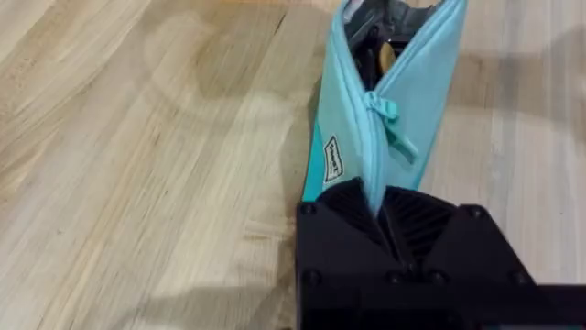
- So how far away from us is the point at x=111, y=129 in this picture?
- ~0.294 meters
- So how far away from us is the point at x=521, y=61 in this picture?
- ~0.348 meters
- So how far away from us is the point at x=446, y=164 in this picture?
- ~0.296 meters
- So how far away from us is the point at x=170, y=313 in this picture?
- ~0.237 meters
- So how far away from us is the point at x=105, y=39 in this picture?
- ~0.334 meters
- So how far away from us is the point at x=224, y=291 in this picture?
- ~0.245 meters
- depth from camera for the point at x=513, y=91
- ~0.332 meters
